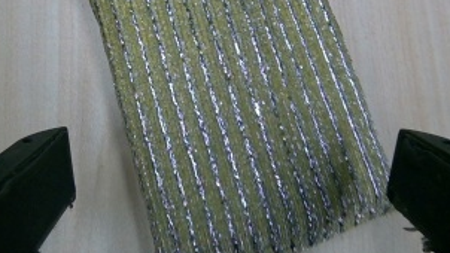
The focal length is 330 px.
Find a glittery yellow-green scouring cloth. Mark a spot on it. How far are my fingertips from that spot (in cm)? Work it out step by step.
Where the fingertips would meet: at (226, 136), depth ≈ 11.2 cm
Glittery yellow-green scouring cloth: at (261, 165), depth ≈ 12.5 cm
Ahead = object depth - fingertip depth = 12.5 - 11.2 = 1.3 cm
Right of the fingertips ≈ 1.5 cm
Down from the fingertips ≈ 1.2 cm
Total distance = sqrt(ahead^2 + right^2 + down^2) = sqrt(1.3^2 + 1.5^2 + 1.2^2) = 2.3 cm
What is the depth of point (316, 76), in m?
0.131
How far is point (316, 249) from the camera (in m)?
0.123
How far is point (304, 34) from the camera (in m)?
0.133
